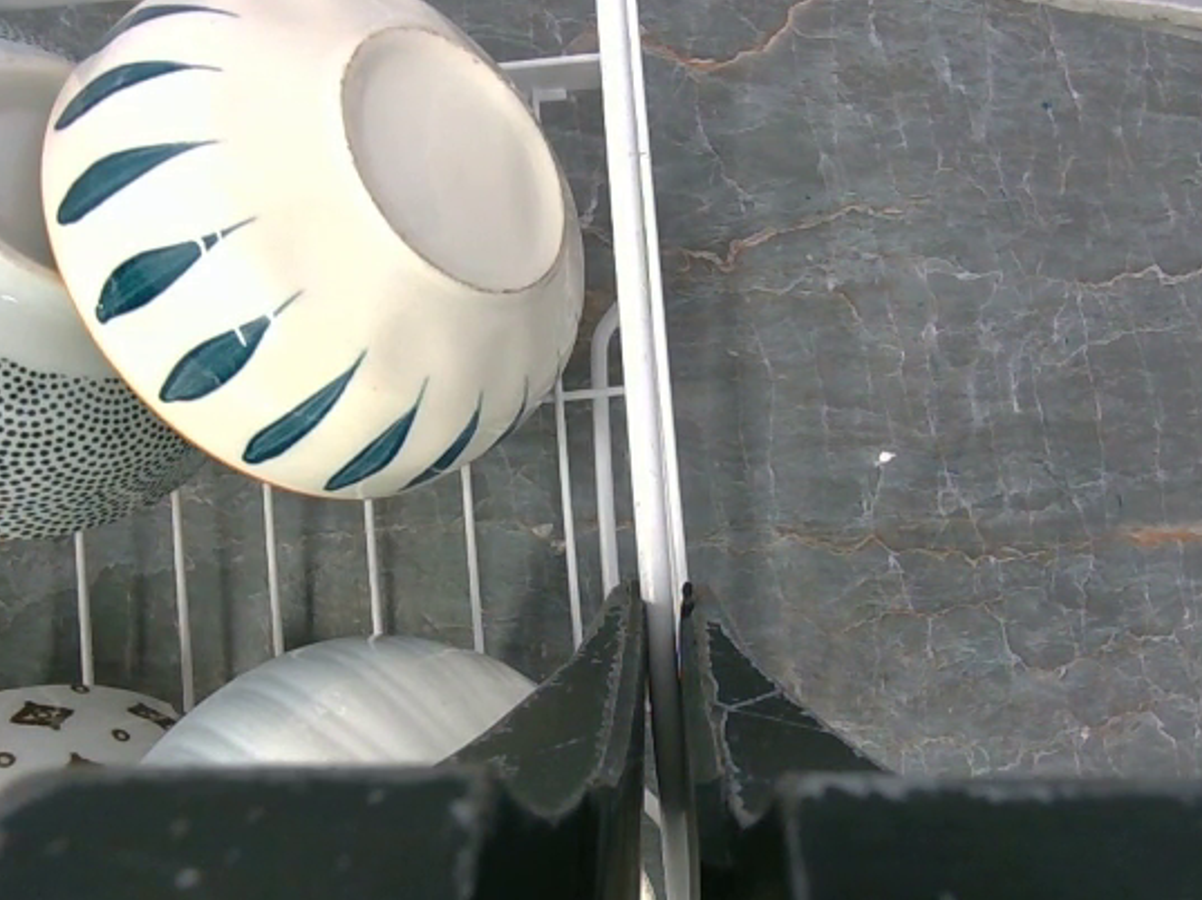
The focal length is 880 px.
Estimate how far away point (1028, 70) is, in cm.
28.6
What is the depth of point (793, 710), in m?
0.09
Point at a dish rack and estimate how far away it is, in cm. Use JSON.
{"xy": [538, 75], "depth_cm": 27.7}
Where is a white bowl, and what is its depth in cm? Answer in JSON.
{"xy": [314, 231], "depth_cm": 14.4}
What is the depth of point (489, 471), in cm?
27.8
